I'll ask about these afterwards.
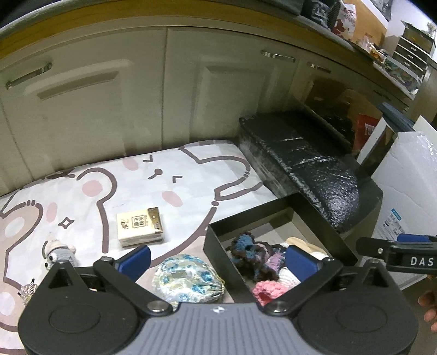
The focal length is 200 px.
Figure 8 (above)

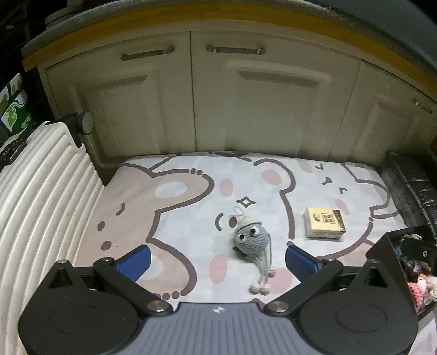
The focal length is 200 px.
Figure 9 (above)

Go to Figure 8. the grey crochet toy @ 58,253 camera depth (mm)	227
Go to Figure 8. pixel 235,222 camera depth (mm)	318
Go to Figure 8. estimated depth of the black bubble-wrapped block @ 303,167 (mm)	397
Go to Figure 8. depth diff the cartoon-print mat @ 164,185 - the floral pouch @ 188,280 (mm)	150
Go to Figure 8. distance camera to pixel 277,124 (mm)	484
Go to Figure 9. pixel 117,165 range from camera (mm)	510
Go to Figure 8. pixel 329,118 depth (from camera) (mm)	612
